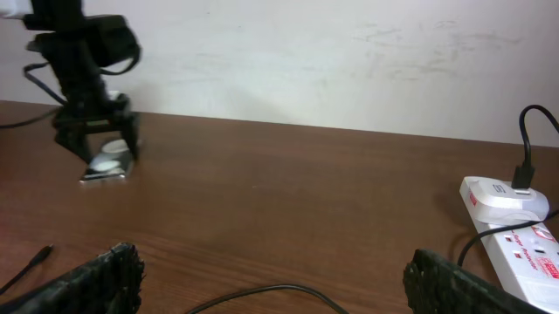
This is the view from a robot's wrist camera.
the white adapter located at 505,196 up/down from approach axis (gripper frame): Down 95 mm.
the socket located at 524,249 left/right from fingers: Right 248 mm.
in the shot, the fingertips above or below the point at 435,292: Above.
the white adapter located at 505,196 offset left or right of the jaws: Right 246 mm.
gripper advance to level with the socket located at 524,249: 148 mm.
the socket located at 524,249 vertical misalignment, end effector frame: Down 131 mm.
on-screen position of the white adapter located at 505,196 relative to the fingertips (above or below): Above.
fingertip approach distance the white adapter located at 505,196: 189 mm.
